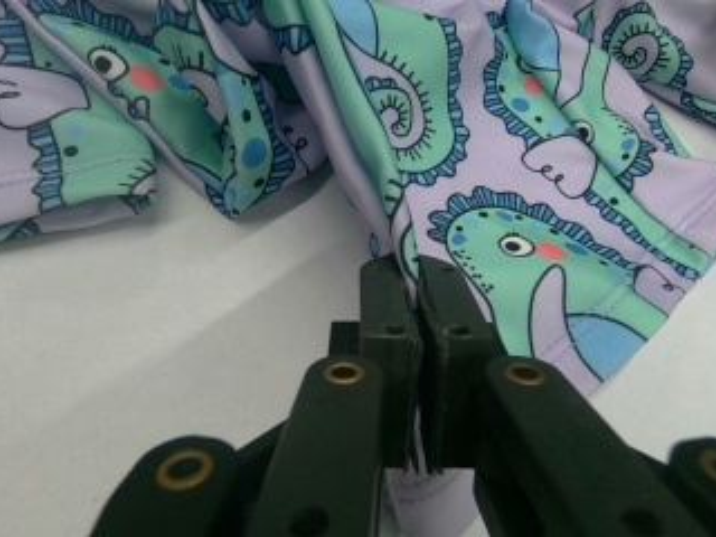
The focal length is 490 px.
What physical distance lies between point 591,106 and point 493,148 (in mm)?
45

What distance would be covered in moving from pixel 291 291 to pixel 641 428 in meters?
0.092

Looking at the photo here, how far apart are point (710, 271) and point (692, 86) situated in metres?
0.076

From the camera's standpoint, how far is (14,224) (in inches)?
4.24

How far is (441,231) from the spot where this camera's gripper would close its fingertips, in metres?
0.022

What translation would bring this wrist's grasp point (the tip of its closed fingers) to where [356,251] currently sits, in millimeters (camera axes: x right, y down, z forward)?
(-9, -12, 11)

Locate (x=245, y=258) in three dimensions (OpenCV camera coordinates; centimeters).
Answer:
(-2.7, -0.2, 11.8)

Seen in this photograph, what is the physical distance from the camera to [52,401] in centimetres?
9.4

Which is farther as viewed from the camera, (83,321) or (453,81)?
(453,81)

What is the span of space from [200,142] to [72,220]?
3.6 centimetres

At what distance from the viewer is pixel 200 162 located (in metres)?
0.125

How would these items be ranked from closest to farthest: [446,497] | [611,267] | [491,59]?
[446,497] < [611,267] < [491,59]

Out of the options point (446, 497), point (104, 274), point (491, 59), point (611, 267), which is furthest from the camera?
point (491, 59)

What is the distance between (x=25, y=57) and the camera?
122 millimetres

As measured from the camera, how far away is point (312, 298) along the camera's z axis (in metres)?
0.116

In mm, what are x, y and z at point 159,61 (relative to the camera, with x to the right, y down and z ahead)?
(-53, -55, 128)

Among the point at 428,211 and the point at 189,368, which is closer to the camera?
the point at 189,368

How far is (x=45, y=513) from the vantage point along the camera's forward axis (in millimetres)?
86

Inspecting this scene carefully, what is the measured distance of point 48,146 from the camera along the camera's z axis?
11.6 centimetres

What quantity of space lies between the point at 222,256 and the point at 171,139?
3.5cm

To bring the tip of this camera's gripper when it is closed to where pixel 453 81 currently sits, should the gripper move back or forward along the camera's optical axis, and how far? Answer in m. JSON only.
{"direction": "forward", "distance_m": 0.032}

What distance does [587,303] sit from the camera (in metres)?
0.129

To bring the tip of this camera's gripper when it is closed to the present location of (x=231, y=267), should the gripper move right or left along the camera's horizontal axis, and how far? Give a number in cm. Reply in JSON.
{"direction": "left", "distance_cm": 3.9}

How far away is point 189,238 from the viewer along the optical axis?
11.7 centimetres

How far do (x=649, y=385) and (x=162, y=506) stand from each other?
0.122 meters

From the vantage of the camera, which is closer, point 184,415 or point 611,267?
point 184,415

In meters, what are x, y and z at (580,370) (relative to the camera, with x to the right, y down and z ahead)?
(0.053, 0.024, 0.116)
